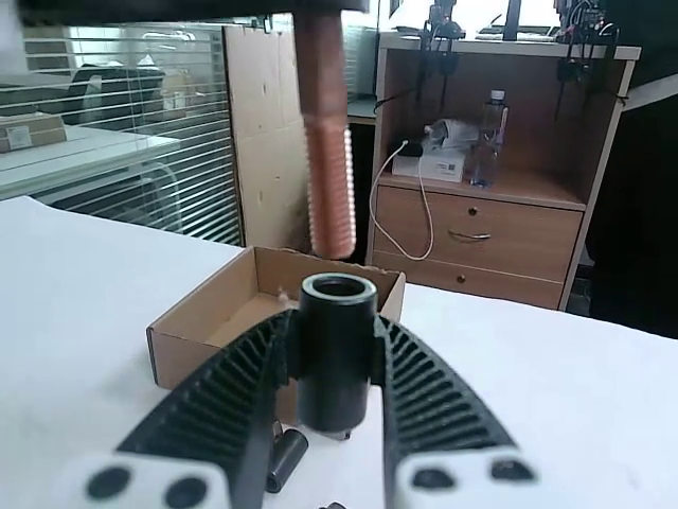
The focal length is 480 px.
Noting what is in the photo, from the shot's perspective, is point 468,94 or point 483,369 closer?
point 483,369

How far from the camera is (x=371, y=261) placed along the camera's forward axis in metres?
1.362

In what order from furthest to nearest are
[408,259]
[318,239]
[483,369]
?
1. [408,259]
2. [483,369]
3. [318,239]

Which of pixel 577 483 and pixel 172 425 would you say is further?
pixel 577 483

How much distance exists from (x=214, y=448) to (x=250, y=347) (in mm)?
31

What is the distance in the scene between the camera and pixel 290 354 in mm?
125

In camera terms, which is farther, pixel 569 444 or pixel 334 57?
pixel 569 444

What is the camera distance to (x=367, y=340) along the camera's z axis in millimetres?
129

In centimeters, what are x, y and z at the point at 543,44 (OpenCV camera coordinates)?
(50.0, -53.7, 122.3)

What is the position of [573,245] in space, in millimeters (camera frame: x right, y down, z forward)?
(549, -23, 1167)

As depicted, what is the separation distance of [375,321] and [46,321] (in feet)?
1.307

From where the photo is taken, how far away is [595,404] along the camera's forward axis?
363 millimetres

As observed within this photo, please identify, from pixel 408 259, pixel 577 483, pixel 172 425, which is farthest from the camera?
pixel 408 259

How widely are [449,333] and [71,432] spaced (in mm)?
305

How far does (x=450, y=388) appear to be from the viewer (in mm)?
100

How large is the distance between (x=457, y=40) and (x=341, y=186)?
53.16 inches

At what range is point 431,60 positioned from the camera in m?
1.395

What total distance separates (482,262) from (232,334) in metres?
0.956

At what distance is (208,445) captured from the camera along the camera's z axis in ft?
0.280

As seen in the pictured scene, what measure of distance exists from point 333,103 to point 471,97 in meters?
1.503

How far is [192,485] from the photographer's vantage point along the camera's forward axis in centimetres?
7.3

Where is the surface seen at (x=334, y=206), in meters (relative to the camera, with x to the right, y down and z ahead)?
(-0.003, -0.011, 0.109)

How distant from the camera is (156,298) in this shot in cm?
46.8
